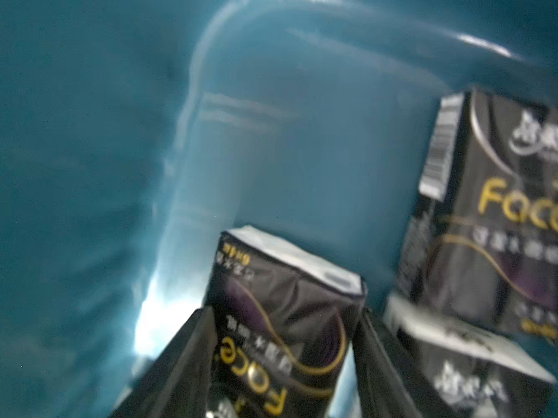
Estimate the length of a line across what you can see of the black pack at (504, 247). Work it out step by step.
True size ≈ 6.4 cm
Edges: (484, 326), (542, 105)
Size in the image = √((542 - 484)² + (326 - 105)²) = 228 px
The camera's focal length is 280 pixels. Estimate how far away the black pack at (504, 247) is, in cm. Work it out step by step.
Distance = focal length · true size / size in the image = 280 · 6.4 / 228 = 7.9 cm
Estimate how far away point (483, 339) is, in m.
0.090
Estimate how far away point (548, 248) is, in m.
0.085
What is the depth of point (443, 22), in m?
0.101
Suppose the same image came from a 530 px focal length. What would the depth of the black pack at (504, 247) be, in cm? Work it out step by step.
Distance = focal length · true size / size in the image = 530 · 6.4 / 228 = 14.9 cm
